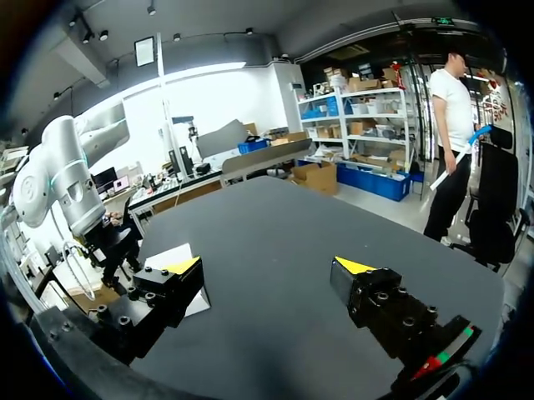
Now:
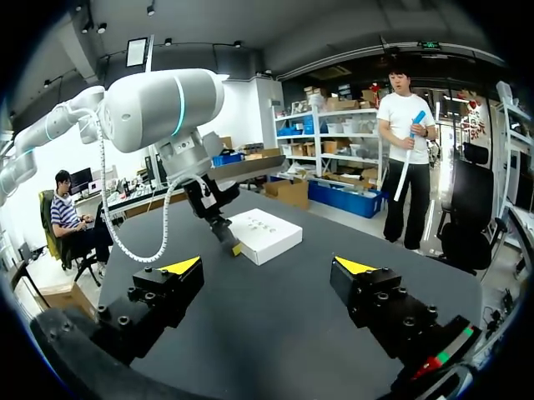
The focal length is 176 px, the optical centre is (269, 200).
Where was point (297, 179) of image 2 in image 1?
[325, 162]
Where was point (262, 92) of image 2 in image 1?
[281, 76]
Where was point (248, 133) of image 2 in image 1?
[272, 118]
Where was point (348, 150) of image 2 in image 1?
[374, 131]
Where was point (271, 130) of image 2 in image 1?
[295, 113]
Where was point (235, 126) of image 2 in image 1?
[258, 111]
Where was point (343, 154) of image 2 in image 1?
[369, 135]
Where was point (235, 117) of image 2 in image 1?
[257, 103]
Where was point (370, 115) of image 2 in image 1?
[394, 94]
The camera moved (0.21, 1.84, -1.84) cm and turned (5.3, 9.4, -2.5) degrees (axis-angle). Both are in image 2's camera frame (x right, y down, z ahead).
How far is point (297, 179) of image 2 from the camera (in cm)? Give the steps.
Match in image 1: (325, 162)
Lens distortion: small
With the camera's turn undone = (325, 162) rotated by (-5.3, -9.4, 2.5) degrees = (295, 182)
Shift in y = 182 - 179 = 3 px, too small to triangulate
Estimated depth ≈ 251.7 cm
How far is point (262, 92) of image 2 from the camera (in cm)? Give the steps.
Match in image 1: (281, 76)
Lens distortion: too large to triangulate
Estimated depth ≈ 346.6 cm
